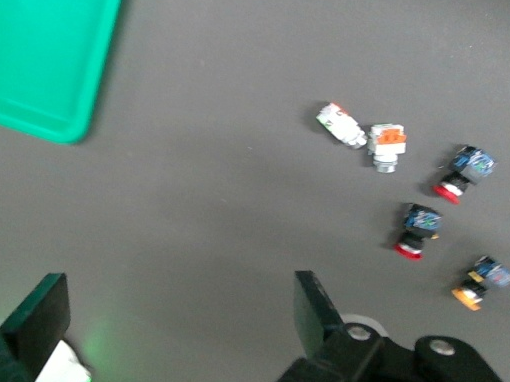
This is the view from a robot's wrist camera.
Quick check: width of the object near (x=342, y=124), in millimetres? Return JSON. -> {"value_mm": 33}
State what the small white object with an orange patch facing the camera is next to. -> It is next to another small white object with orange markings.
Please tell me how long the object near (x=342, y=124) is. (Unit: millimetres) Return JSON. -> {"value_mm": 74}
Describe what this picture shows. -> A dark gripper is above a grey surface with five small multicoloured objects scattered on the right and part of a green tray in the top left corner.
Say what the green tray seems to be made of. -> Smooth plastic
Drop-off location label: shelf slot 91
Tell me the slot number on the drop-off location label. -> The drop-off location is shelf slot 91.
